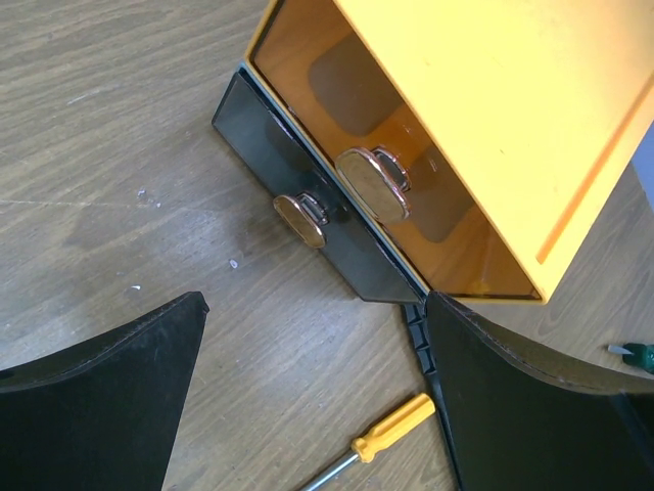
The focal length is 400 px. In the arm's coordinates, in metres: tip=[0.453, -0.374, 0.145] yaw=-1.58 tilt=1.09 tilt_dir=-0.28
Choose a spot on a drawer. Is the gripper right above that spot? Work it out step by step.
Drawer: at (246, 120)
Spot straight below the gripper: (233, 305)
Error right in the image ~ -0.008 m (measured parallel to the ground, though from here the point appears right of the landing spot)
Error up in the image ~ 0.103 m
Image right, in the arm's axes = (cos(yaw), sin(yaw)) = (cos(-1.58), sin(-1.58)) = (-0.009, -1.000)
Image up, in the arm's axes = (-sin(yaw), cos(yaw)) = (1.000, -0.009)
Move = error right * image right + error up * image up = -0.008 * (-0.009, -1.000) + 0.103 * (1.000, -0.009) = (0.103, 0.007) m
New position = tip + move = (0.453, -0.374) + (0.103, 0.007) = (0.556, -0.367) m
Length of the move = sqrt(0.103**2 + 0.007**2) = 0.103 m
Lined up (within 0.02 m)? 0.103 >= 0.02, so no
